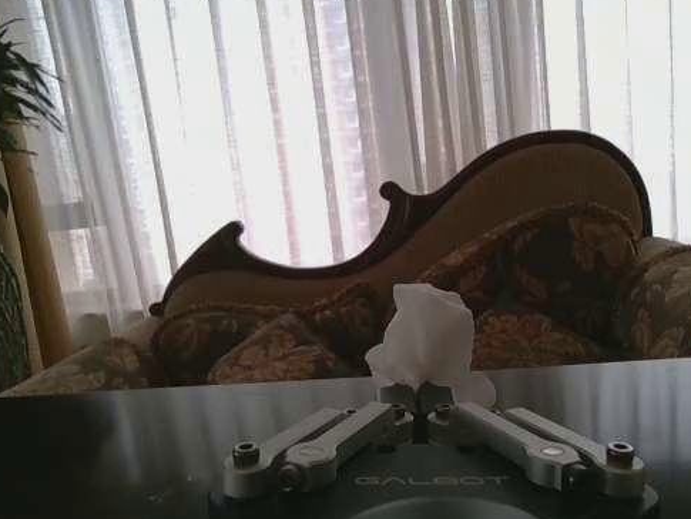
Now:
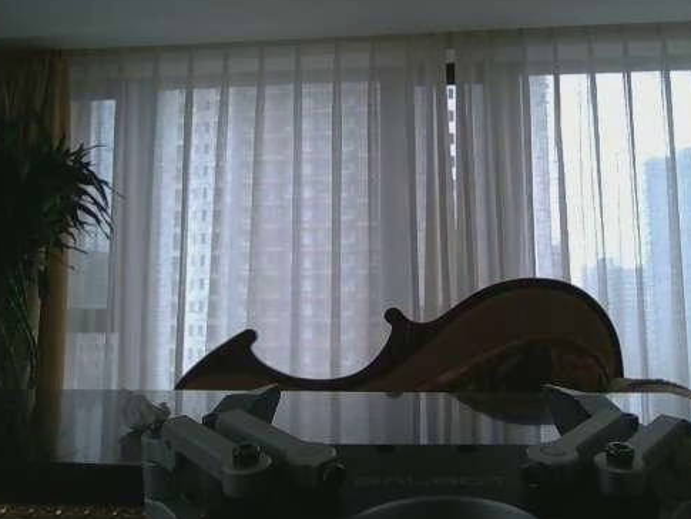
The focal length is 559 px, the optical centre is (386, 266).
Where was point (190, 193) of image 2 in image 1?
[144, 60]
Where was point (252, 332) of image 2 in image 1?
[237, 225]
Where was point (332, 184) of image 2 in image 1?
[306, 32]
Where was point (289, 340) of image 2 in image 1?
[284, 219]
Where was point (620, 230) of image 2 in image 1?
[649, 53]
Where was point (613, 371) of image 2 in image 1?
[641, 233]
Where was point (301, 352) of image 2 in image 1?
[298, 229]
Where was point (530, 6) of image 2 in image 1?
out of view
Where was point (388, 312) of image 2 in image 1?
[383, 187]
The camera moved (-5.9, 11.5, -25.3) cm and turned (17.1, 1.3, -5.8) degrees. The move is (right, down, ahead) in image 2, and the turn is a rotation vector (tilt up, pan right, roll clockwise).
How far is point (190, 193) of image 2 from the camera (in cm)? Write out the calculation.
Match in image 1: (144, 60)
Lens distortion: small
Without the rotation = (144, 60) rotated by (-17.1, -1.3, 5.8) degrees = (158, 212)
Parallax in x = 158 - 190 = -32 px
Pixels from centre = 158 - 386 = -228 px
Depth = (focal length * move right - pixels from centre * move ahead) / parallax = (559 * (-5.9) - (-228) * (-25.3)) / (-32) = (-3298.1 - 5768.4) / (-32) = -9066.5 / (-32) = 283.3 cm
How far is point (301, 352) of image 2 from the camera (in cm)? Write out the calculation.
Match in image 1: (298, 229)
Lens distortion: small
Without the rotation = (298, 229) rotated by (-17.1, -1.3, 5.8) degrees = (278, 388)
Parallax in y = 388 - 352 = 36 px
Pixels from centre = 388 - 266 = 122 px
Depth = (focal length * move down - pixels from centre * move ahead) / parallax = (559 * 11.5 - 122 * (-25.3)) / 36 = (6428.5 - (-3086.6)) / 36 = 9515.1 / 36 = 264.3 cm
